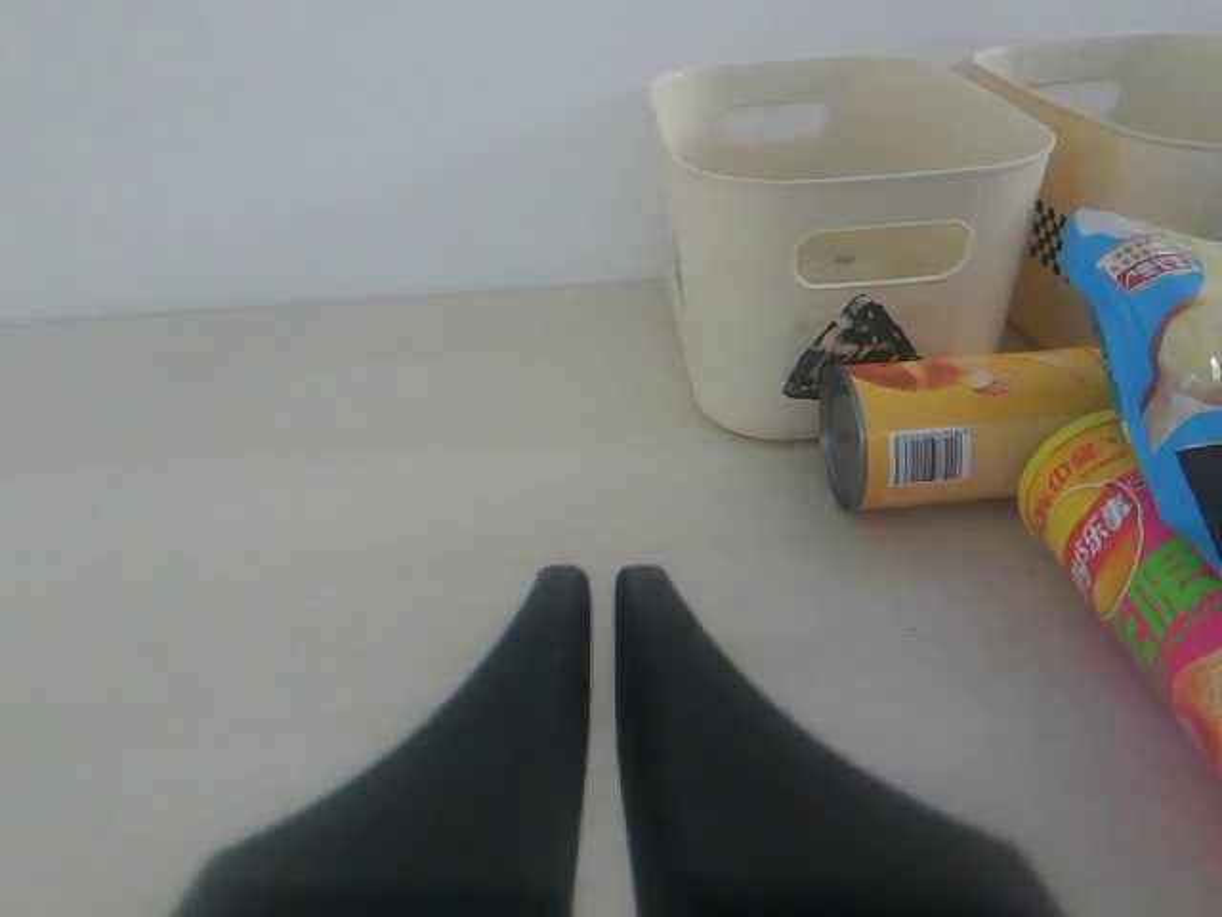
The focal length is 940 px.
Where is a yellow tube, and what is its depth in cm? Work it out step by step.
Position in the image: (974, 449)
Endpoints: (821, 441), (1078, 419)
Size in the image = sqrt((1078 - 821)**2 + (441 - 419)**2) = 258 px
Physical size ~ 11.4 cm
Depth = focal length * physical size / size in the image = 940 * 11.4 / 258 = 41.5 cm
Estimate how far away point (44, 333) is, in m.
0.667
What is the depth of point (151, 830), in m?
0.323
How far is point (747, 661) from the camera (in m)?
0.373
